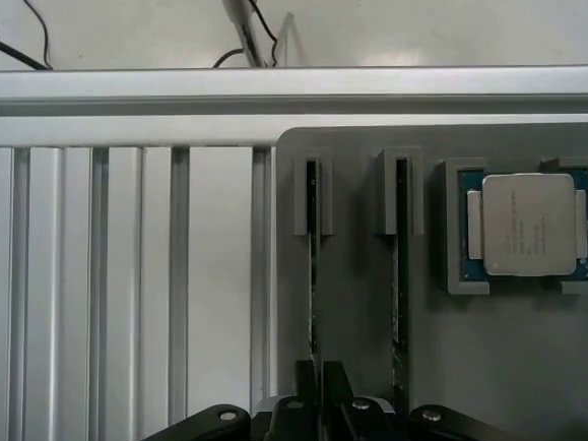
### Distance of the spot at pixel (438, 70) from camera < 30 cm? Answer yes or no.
yes

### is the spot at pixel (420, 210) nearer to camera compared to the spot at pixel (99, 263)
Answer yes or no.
yes

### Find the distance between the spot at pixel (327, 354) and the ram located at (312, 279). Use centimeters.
roughly 3.5 cm

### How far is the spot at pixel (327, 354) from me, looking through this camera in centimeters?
It's 17.9 cm away.

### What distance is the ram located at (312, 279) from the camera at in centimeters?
Close to 17.3 cm.

